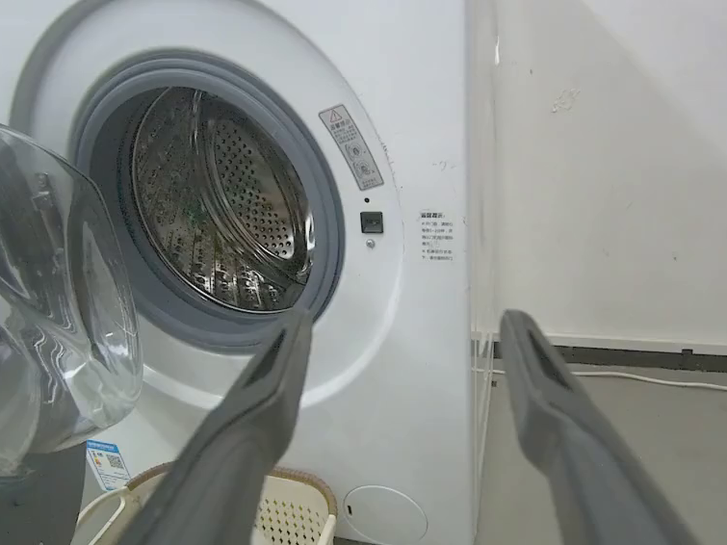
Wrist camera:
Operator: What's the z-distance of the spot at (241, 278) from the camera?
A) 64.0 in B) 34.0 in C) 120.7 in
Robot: B
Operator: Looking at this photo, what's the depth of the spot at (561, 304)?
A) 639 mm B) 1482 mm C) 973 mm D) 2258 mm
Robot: C
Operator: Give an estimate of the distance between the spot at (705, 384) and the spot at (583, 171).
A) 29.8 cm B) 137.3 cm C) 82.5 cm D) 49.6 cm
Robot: D
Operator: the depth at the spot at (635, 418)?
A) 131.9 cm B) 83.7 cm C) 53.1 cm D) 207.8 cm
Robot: B
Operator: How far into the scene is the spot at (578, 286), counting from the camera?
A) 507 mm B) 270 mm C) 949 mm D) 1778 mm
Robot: C
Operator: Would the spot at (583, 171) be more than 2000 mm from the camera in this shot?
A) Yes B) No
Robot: B
